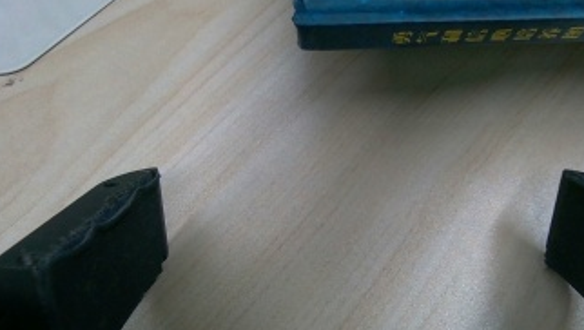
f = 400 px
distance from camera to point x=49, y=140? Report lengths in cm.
11.6 cm

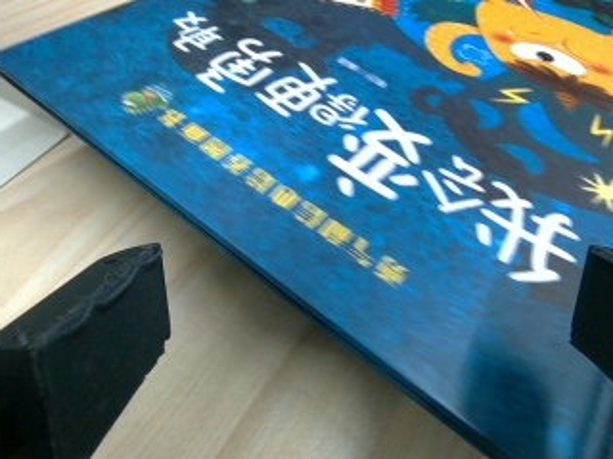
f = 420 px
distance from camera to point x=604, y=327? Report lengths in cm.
7.6 cm

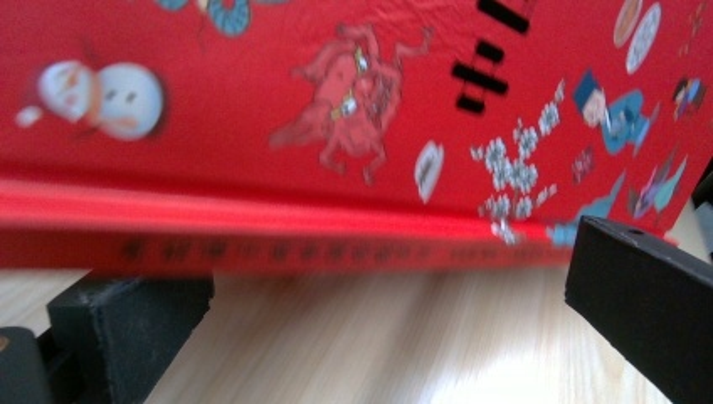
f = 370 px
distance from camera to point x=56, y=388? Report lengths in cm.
5.0 cm

